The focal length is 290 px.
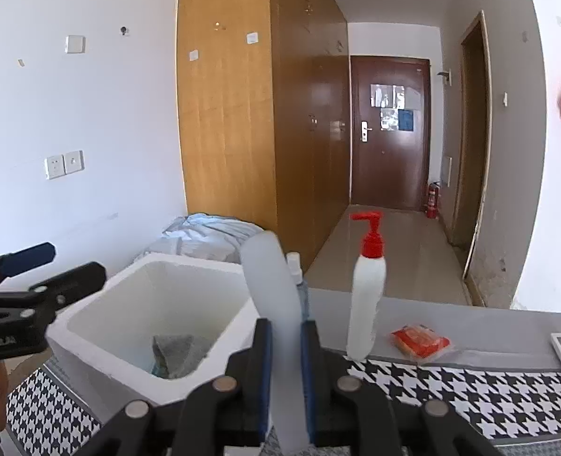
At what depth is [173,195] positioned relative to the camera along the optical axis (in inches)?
61.62

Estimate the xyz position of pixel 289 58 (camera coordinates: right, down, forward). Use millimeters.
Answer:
(46, -955, 1418)

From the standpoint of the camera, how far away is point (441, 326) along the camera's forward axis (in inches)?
15.66

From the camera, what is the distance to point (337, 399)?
7.1 cm

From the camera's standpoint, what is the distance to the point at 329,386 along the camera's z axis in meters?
0.076

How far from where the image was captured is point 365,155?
357.1 cm

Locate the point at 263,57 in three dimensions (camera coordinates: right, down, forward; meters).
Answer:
(-0.087, -0.837, 1.233)

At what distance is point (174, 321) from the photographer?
31.9 centimetres

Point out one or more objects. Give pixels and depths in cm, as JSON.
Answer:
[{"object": "red packet", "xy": [421, 340], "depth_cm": 34.6}, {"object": "black-and-white houndstooth cloth", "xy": [464, 396], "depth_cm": 26.1}, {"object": "table", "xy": [498, 328], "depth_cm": 36.6}, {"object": "white foam box", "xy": [110, 356], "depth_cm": 16.0}, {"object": "red-capped pump bottle", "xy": [368, 287], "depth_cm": 32.0}]

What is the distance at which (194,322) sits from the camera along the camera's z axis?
1.025ft

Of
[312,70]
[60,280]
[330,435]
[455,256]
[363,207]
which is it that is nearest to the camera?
[330,435]

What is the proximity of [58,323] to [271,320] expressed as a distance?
20.8 cm

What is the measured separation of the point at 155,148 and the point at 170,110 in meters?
0.244

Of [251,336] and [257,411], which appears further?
[251,336]

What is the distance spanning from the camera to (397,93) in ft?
10.332

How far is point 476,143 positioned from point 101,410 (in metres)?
2.833

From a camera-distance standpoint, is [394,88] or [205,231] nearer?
[205,231]

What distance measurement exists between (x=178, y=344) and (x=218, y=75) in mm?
1429
